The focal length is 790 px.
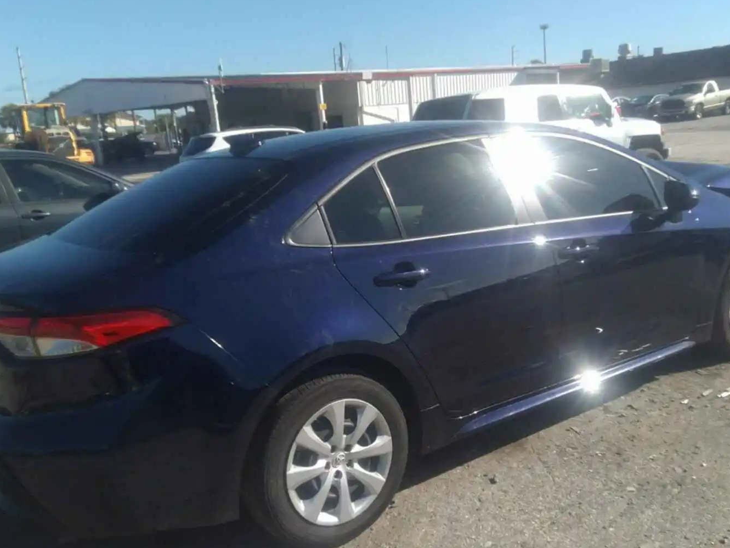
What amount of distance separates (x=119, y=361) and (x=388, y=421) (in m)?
1.14

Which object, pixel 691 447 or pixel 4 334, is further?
pixel 691 447

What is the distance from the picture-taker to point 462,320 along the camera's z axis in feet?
11.7

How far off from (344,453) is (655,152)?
1367 cm

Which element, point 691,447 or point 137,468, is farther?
point 691,447

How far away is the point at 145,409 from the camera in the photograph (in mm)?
2823

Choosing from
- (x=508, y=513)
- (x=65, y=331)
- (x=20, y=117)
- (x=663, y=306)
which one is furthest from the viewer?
(x=20, y=117)

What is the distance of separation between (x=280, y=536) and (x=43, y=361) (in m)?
1.12

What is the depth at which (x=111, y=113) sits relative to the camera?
1633 inches

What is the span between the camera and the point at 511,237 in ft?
12.5

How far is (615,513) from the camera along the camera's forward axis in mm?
3404

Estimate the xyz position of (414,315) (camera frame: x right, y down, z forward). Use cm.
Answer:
(22, 18, 339)

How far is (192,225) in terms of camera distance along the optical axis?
3236mm

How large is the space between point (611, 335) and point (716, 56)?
2253 inches

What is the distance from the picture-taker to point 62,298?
2.88 metres

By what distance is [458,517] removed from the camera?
11.4 ft

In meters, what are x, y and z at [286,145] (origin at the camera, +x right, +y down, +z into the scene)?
(-0.38, -0.63, 3.86)

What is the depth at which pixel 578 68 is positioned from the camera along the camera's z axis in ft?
135

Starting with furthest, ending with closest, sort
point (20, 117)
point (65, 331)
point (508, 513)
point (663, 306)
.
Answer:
point (20, 117), point (663, 306), point (508, 513), point (65, 331)

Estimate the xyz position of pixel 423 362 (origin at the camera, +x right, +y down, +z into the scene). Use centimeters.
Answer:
(25, 39, 342)

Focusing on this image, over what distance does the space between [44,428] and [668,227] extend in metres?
3.40

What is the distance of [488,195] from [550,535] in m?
1.61

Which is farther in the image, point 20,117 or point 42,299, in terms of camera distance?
point 20,117
